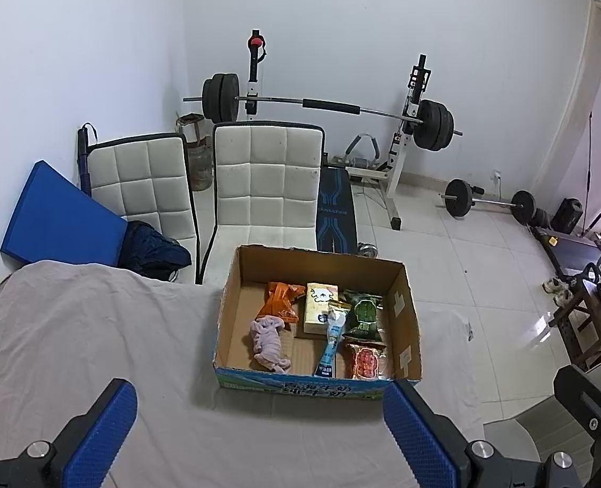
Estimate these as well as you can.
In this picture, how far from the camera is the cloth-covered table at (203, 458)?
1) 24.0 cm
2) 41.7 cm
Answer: 2) 41.7 cm
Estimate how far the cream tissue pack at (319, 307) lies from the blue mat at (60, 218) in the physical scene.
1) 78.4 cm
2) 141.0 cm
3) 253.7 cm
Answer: 1) 78.4 cm
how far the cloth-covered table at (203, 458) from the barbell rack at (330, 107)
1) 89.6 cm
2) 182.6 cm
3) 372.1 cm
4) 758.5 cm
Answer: 2) 182.6 cm
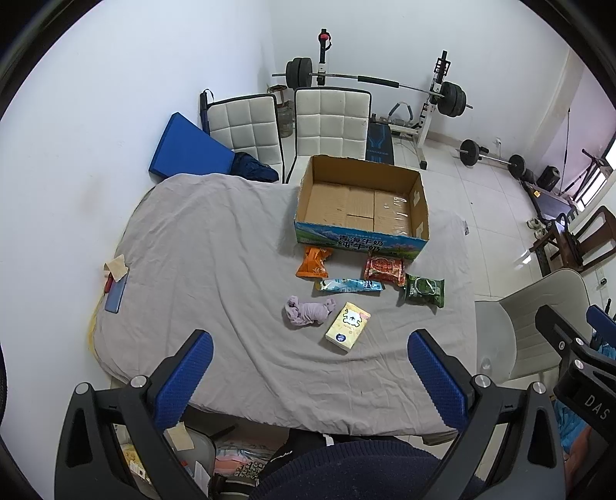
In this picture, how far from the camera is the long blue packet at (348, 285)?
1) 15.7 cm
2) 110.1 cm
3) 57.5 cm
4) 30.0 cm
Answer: 3) 57.5 cm
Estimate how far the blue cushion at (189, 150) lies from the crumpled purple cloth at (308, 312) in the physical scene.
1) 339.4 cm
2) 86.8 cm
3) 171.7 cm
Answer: 2) 86.8 cm
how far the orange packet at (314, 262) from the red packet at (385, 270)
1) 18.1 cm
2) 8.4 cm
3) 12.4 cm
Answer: 1) 18.1 cm
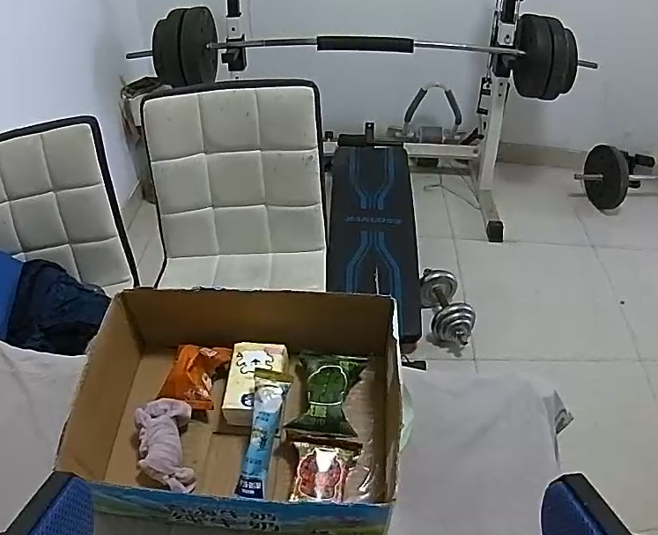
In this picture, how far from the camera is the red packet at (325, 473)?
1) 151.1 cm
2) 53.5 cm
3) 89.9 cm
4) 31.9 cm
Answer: 2) 53.5 cm
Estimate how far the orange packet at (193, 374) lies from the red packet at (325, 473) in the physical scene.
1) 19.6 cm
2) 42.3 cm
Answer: 1) 19.6 cm
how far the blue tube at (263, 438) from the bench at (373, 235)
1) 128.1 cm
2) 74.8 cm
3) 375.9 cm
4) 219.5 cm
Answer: 1) 128.1 cm
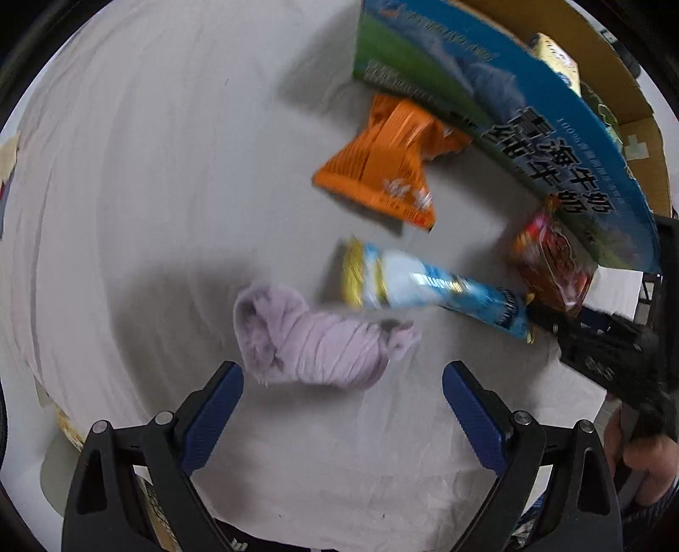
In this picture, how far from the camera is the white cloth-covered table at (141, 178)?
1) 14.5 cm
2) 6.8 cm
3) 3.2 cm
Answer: 1) 14.5 cm
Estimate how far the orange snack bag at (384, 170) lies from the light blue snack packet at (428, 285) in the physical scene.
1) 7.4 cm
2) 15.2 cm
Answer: 1) 7.4 cm
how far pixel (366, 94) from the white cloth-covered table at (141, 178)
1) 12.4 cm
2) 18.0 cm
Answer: 2) 18.0 cm
